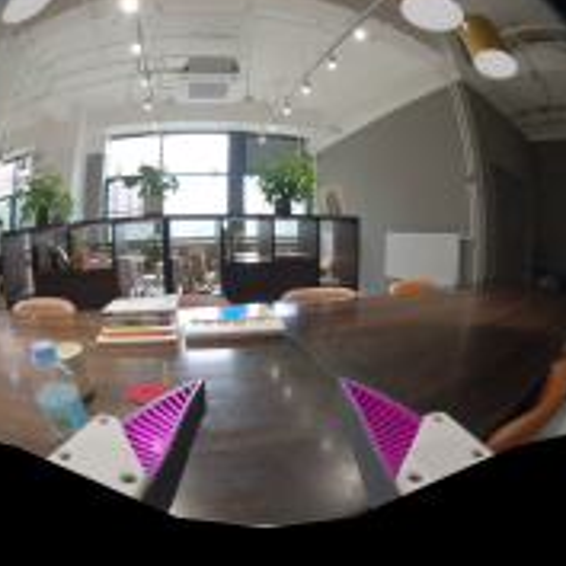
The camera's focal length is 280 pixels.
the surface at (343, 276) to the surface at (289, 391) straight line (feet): 6.8
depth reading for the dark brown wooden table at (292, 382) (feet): 1.8
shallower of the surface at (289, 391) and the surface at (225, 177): surface at (289, 391)
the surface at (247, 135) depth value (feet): 20.2
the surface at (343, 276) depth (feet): 8.2
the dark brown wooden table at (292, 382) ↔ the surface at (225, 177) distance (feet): 20.9
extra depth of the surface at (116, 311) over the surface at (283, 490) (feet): 1.5
